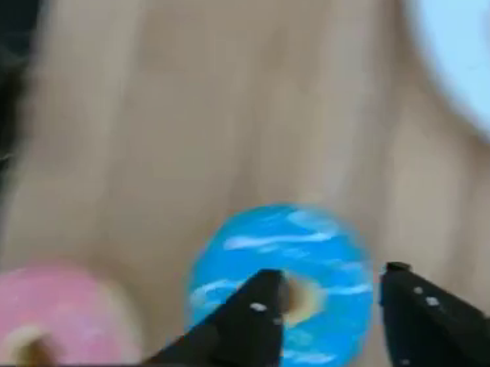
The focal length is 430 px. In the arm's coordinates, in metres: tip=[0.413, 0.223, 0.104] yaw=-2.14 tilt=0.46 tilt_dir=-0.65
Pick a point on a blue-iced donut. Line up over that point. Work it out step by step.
Blue-iced donut: at (329, 246)
Where the gripper would land: (310, 267)
Gap right in the image ≈ 0.008 m
Gap up in the image ≈ 0.008 m
Image right, in the arm's axes = (cos(yaw), sin(yaw)) = (cos(-2.14), sin(-2.14)) = (-0.539, -0.842)
Image up, in the arm's axes = (-sin(yaw), cos(yaw)) = (0.842, -0.539)
Move = gap right × image right + gap up × image up = 0.008 × (-0.539, -0.842) + 0.008 × (0.842, -0.539) = (0.002, -0.011) m
New position = tip + move = (0.413, 0.223) + (0.002, -0.011) = (0.415, 0.212) m
Length of the move = √(0.002² + (-0.011)²) = 0.011 m
Lined up before moving (within 0.02 m)? 0.011 < 0.02, so yes
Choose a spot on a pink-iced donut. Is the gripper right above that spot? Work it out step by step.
Pink-iced donut: at (33, 329)
Where the gripper would land: (310, 267)
Gap right in the image ≈ -0.110 m
Gap up in the image ≈ -0.025 m
Image right, in the arm's axes = (cos(yaw), sin(yaw)) = (cos(-2.14), sin(-2.14)) = (-0.539, -0.842)
Image up, in the arm's axes = (-sin(yaw), cos(yaw)) = (0.842, -0.539)
Move = gap right × image right + gap up × image up = -0.110 × (-0.539, -0.842) + (-0.025) × (0.842, -0.539) = (0.038, 0.106) m
New position = tip + move = (0.413, 0.223) + (0.038, 0.106) = (0.451, 0.329) m
Length of the move = √(0.038² + 0.106²) = 0.113 m
Lined up (within 0.02 m)? 0.113 ≥ 0.02, so no
